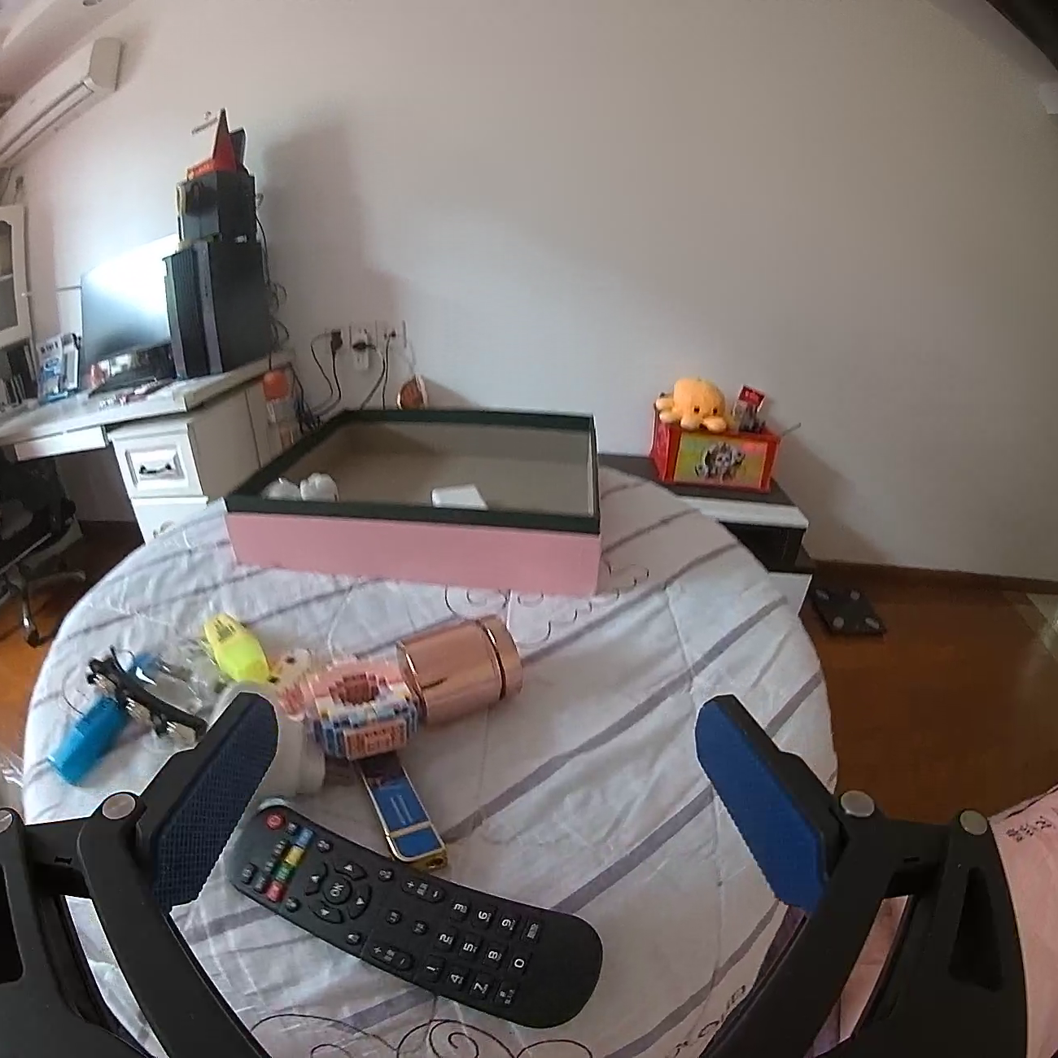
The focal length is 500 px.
How far does the camera sit from the yellow highlighter seen at x=237, y=652 in cm? Answer in JSON.
Answer:
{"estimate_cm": 23.7}
Between the rose-gold canister seen at x=462, y=666 and the box seen at x=688, y=456, which is nearer the lens? Answer in JSON.
Answer:
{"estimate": "rose-gold canister"}
How wide must the gripper open to fit around the rose-gold canister seen at x=462, y=666 in cm? Answer in JSON.
Answer:
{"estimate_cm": 5.3}
